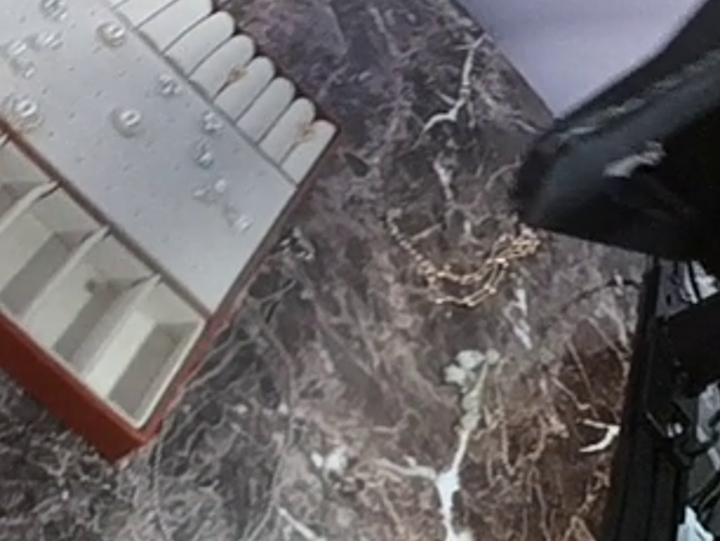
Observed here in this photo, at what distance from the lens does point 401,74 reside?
522 millimetres

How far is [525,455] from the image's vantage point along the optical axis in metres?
0.417

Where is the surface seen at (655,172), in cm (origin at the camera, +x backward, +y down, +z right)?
(-15.6, -2.0, 6.0)

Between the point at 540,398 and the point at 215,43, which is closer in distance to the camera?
the point at 215,43

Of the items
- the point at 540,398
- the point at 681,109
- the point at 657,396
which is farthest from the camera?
the point at 657,396

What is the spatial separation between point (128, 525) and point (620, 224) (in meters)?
0.189

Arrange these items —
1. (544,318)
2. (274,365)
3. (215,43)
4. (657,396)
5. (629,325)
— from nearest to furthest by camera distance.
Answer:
(274,365), (215,43), (544,318), (657,396), (629,325)

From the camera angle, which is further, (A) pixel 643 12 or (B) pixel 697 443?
(A) pixel 643 12

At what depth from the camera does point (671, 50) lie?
0.425 ft

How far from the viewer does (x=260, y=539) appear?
11.13 inches

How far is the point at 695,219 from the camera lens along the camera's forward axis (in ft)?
0.536

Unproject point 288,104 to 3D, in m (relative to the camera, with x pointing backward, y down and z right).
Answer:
(-0.387, -0.081, -0.035)

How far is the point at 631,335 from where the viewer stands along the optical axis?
0.582 m

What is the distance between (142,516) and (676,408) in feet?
1.357

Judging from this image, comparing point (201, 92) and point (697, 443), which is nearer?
point (201, 92)

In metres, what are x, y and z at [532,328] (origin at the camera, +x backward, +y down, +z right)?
(-0.483, 0.035, 0.105)

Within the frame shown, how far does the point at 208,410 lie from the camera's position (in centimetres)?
29.6

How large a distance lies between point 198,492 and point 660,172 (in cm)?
19.5

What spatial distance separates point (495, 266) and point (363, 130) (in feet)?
0.378

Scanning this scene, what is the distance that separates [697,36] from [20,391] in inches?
8.75

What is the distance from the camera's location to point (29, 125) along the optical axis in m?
0.267

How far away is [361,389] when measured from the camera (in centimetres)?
35.8

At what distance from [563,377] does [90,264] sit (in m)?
0.310
